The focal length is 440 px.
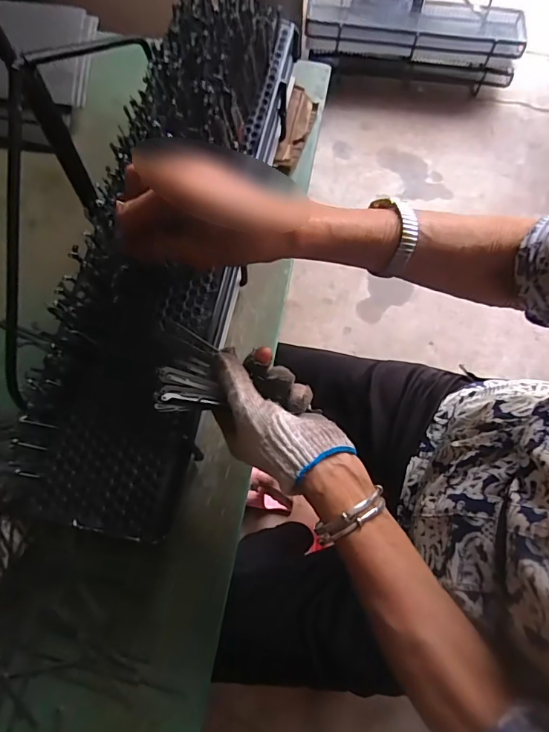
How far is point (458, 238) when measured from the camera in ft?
1.210

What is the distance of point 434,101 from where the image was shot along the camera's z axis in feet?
4.889

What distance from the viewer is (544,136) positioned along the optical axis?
4.750 ft

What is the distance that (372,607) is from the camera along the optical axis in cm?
29.3

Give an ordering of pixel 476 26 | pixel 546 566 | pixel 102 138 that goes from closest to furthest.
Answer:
pixel 546 566 → pixel 102 138 → pixel 476 26

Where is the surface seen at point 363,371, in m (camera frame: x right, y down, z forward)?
(0.123, 0.012, 0.599)

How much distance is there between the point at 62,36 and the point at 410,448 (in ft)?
2.379

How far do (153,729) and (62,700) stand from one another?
0.091 metres

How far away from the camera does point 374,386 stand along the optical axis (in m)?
0.570

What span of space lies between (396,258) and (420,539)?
0.264 metres

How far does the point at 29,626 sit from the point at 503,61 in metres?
1.780

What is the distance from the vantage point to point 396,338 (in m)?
1.174

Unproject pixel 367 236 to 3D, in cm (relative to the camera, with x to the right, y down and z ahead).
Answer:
(7.3, -9.7, 35.5)

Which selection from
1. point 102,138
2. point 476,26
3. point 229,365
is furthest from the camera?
point 476,26

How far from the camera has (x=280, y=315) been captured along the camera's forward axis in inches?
20.98

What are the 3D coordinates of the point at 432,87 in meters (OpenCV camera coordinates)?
(0.497, -0.849, 1.475)

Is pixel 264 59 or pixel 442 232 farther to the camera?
pixel 264 59

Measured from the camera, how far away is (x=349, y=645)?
0.431 meters

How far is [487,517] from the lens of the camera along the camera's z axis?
1.176ft

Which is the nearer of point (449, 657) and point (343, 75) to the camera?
point (449, 657)

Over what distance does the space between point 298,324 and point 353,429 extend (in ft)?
2.162

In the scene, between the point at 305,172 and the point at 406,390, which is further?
the point at 305,172

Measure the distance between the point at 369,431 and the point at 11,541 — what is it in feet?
1.352
